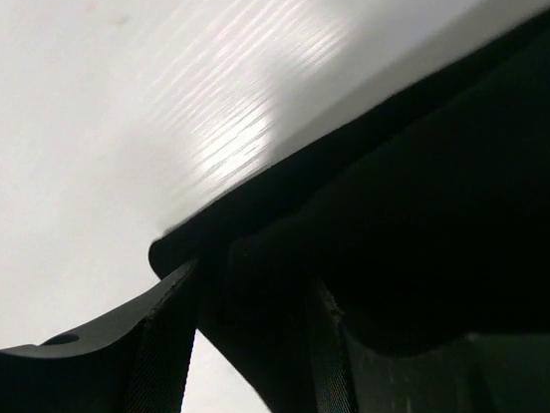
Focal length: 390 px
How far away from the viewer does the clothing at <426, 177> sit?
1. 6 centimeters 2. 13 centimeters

2

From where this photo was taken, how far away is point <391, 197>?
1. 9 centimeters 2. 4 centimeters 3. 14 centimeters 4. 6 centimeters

3

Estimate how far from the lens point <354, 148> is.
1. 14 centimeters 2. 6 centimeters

1

